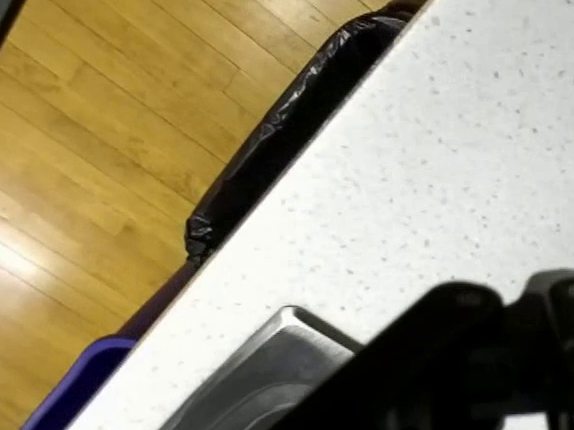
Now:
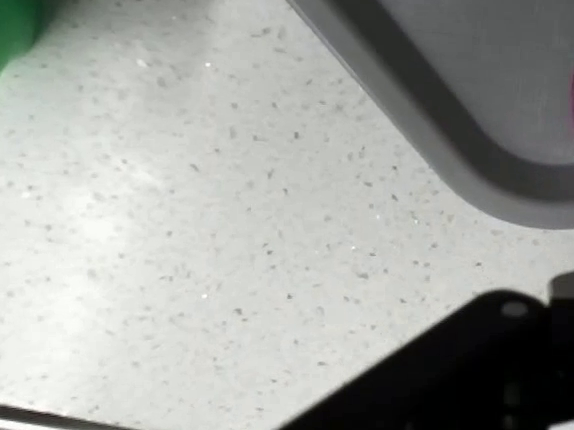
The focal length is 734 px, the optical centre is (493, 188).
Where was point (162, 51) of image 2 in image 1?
out of view
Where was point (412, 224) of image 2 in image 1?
out of view
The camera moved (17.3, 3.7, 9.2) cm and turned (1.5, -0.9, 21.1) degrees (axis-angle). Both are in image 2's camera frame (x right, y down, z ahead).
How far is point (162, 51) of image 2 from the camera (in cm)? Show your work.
In image 1: out of view, so can't triangulate
Depth by eye: about 24.4 cm
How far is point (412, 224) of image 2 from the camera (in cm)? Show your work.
In image 1: out of view, so can't triangulate
Depth by eye: about 28.2 cm
